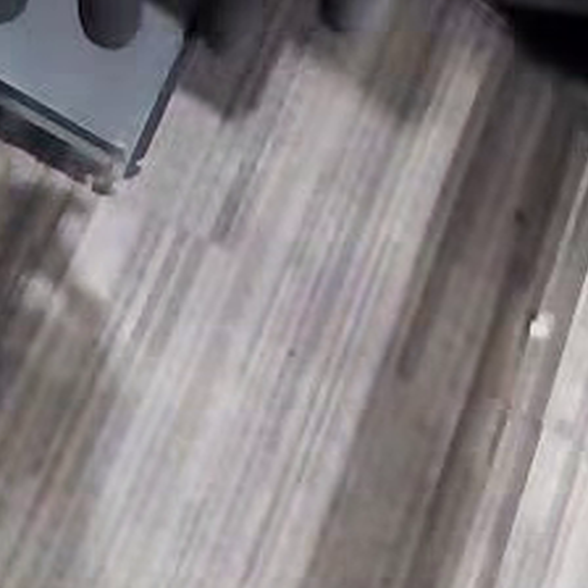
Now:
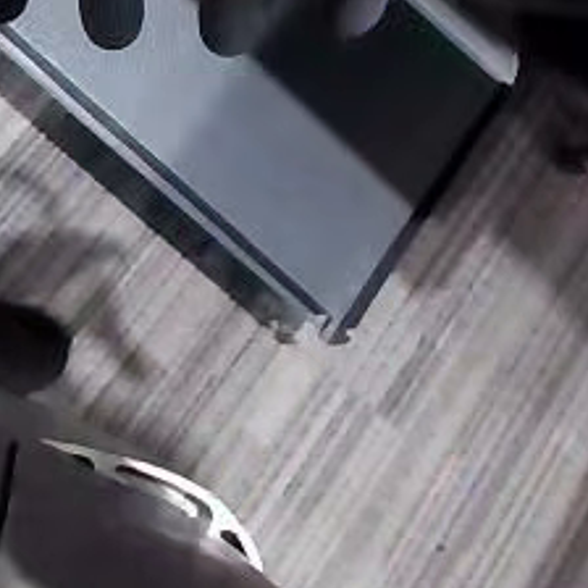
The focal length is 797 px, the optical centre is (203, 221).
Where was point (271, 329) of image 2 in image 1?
[87, 183]
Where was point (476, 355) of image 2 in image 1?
[296, 168]
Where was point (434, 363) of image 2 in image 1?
[257, 184]
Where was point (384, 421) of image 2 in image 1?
[219, 248]
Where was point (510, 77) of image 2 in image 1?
out of view
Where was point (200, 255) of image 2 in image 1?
out of view
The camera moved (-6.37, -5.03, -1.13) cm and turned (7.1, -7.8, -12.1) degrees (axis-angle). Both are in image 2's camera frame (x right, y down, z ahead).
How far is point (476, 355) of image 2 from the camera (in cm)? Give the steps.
Same point in image 1: (296, 168)
Lens distortion: small
Corrected for the turn = (296, 168) rotated by (-7.1, 7.8, 12.1) degrees = (407, 299)
Shift in x = 407 - 476 = -69 px
Pixels from centre = 407 - 203 = 204 px
Depth = (focal length × move right - pixels from centre × move ahead) / shift = (797 × (-6.37) - 204 × (-1.13)) / (-69) = (-5076.89 - (-230.52)) / (-69) = -4846.37 / (-69) = 70.2 cm
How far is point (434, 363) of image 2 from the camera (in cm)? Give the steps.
Same point in image 1: (257, 184)
Lens distortion: small
Corrected for the turn = (257, 184) rotated by (-7.1, 7.8, 12.1) degrees = (364, 307)
Shift in x = 364 - 434 = -70 px
Pixels from centre = 364 - 203 = 161 px
Depth = (focal length × move right - pixels from centre × move ahead) / shift = (797 × (-6.37) - 161 × (-1.13)) / (-70) = (-5076.89 - (-181.93)) / (-70) = -4894.96 / (-70) = 69.9 cm
